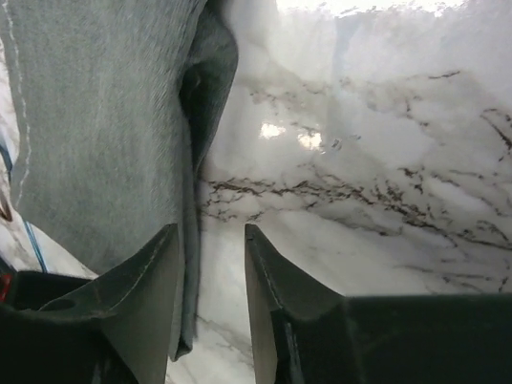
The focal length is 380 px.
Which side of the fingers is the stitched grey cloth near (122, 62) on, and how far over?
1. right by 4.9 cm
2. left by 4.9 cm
2. left by 4.9 cm
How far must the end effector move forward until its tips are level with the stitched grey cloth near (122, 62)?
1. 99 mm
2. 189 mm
1. 99 mm
